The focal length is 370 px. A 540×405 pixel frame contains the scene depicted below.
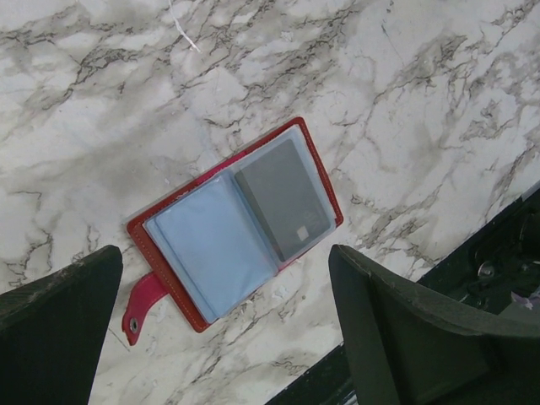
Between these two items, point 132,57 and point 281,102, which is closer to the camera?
point 132,57

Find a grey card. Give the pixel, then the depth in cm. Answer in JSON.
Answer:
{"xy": [284, 198], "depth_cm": 28.7}

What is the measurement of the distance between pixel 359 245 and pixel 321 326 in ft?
0.275

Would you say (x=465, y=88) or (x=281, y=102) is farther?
(x=465, y=88)

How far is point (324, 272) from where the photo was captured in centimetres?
33.3

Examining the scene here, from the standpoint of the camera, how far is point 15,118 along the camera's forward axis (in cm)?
20.2

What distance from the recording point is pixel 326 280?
1.103ft

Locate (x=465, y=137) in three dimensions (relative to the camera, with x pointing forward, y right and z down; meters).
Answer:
(0.399, 0.205, -0.068)

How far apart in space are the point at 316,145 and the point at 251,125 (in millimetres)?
62

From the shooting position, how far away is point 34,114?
20.7 cm

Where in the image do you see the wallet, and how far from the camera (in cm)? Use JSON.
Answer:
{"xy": [223, 266], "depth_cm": 27.1}

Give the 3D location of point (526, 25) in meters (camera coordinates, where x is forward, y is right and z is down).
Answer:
(0.419, 0.281, -0.194)

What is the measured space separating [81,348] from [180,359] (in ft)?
0.621

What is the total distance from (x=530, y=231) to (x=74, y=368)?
499mm

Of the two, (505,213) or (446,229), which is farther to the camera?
(505,213)

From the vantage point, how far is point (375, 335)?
103mm

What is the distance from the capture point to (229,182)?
26.6 centimetres

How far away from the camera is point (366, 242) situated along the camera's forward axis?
35.3 centimetres

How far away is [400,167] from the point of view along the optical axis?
35.9cm
